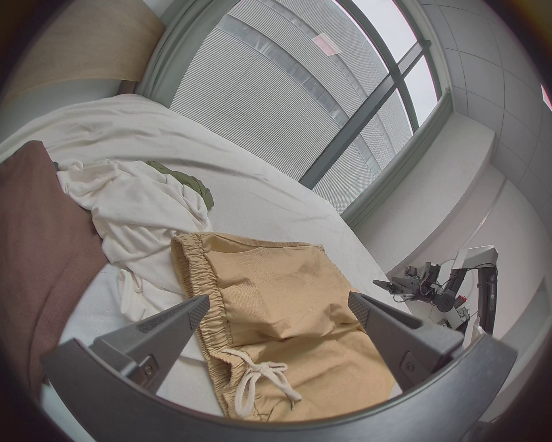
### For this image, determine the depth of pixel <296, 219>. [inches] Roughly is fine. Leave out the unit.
23

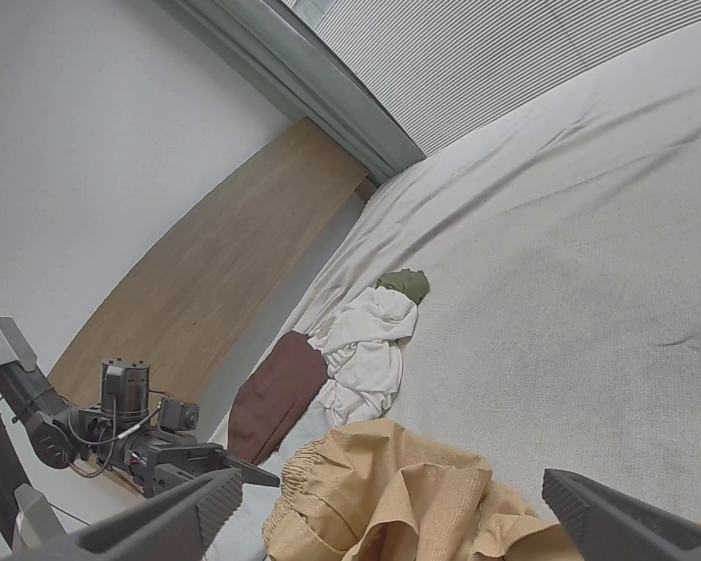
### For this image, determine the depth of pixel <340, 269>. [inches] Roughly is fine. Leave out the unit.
41

